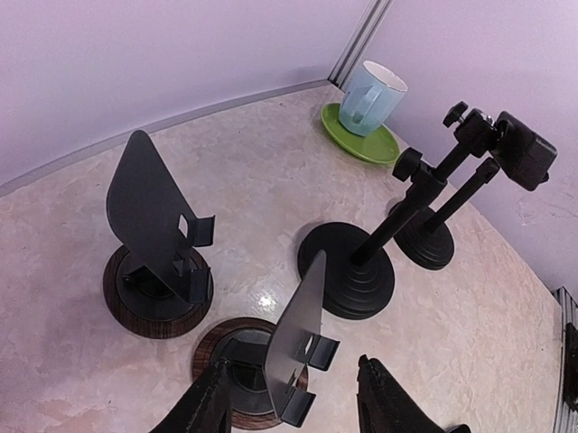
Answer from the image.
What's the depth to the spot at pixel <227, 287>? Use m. Maybe 0.271 m.
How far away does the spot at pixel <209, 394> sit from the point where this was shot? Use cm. Its depth is about 7.2 cm.
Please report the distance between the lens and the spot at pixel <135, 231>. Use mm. I'd estimate 144 mm.
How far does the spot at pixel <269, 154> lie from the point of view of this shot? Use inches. The camera is 15.9 in from the spot at pixel <269, 154>.
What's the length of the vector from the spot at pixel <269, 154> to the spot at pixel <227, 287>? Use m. It's about 0.197 m.
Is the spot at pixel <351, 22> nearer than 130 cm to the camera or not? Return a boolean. True
